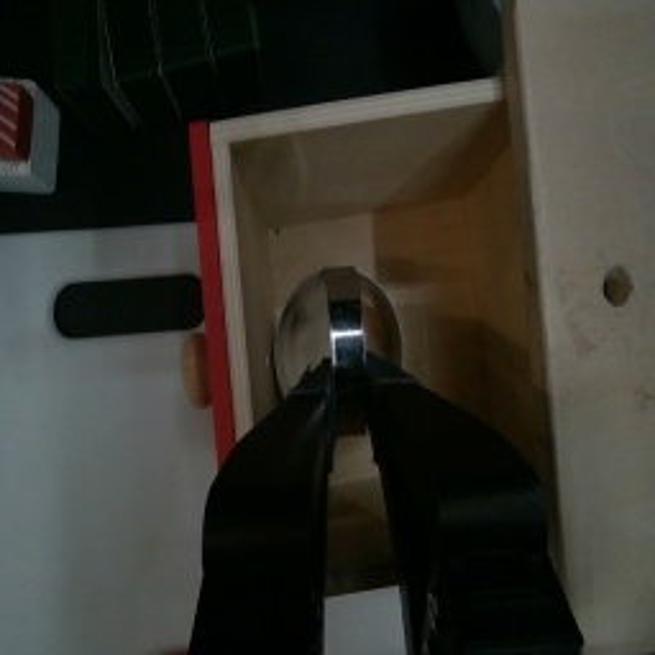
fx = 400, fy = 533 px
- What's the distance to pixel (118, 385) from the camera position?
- About 22.1 centimeters
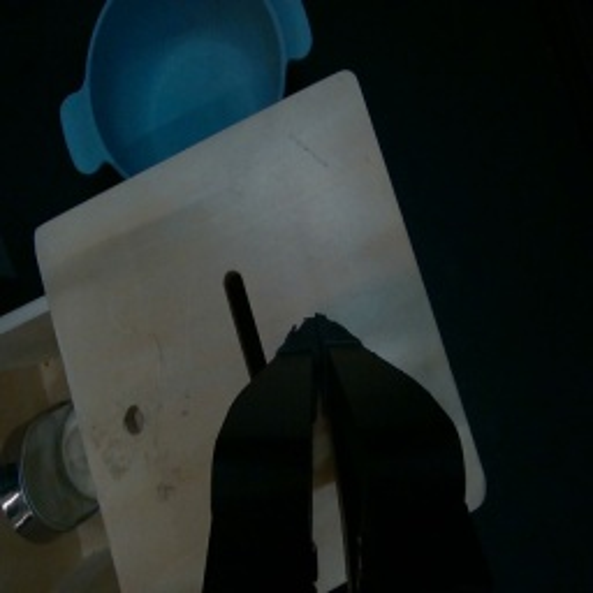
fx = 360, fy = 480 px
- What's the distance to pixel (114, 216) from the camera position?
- About 16.0 centimeters
